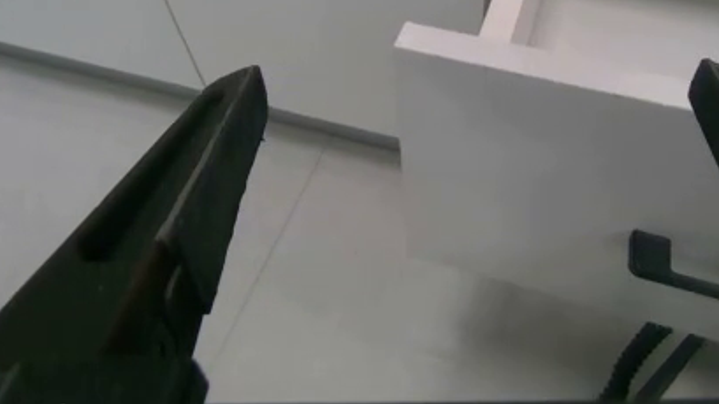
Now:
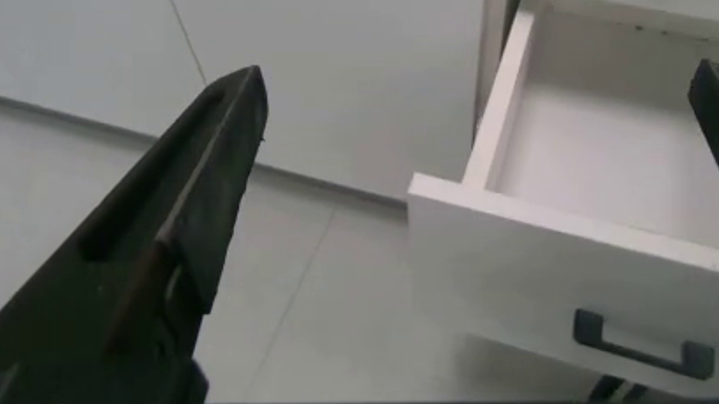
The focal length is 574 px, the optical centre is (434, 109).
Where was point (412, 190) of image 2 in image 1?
[399, 46]
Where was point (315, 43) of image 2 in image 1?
out of view
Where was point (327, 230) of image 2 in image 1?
[313, 176]
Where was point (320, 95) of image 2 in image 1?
[297, 2]
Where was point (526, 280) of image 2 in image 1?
[563, 187]
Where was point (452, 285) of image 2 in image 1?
[458, 202]
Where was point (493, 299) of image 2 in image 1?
[513, 221]
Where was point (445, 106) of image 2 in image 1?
[448, 8]
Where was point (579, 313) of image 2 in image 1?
[636, 236]
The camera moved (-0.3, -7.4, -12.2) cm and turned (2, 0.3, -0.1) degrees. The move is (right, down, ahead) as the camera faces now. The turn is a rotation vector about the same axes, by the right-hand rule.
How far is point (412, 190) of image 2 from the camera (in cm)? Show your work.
Match in image 1: (399, 46)
Lens distortion: small
Corrected for the turn = (399, 46) rotated by (-2, -0.3, 0.1) degrees = (396, 66)
Shift in y = 66 - 190 = -124 px
Pixels from centre = 66 - 109 = -43 px
Depth = (focal length · move down - pixels from centre · move ahead) / shift = (574 · (-7.4) - (-43) · (-12.2)) / (-124) = (-4247.6 - 524.6) / (-124) = -4772.2 / (-124) = 38.5 cm
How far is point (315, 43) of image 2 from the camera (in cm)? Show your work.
Match in image 1: out of view, so can't triangulate
Depth by eye ≈ 65.1 cm
